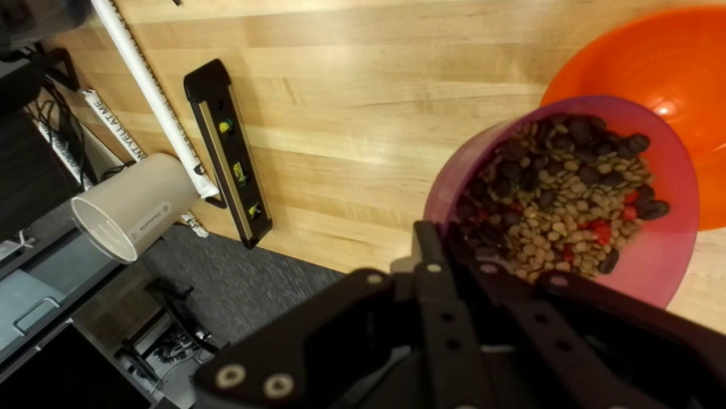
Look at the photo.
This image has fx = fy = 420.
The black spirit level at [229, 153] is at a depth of 43 cm.
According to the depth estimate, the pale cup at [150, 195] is 50 cm from the camera.
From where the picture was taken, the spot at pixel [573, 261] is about 21 cm away.
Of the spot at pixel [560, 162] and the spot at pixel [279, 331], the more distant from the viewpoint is the spot at pixel [560, 162].
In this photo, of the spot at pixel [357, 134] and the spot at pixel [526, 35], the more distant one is the spot at pixel [357, 134].
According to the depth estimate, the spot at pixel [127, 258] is 52 cm from the camera.
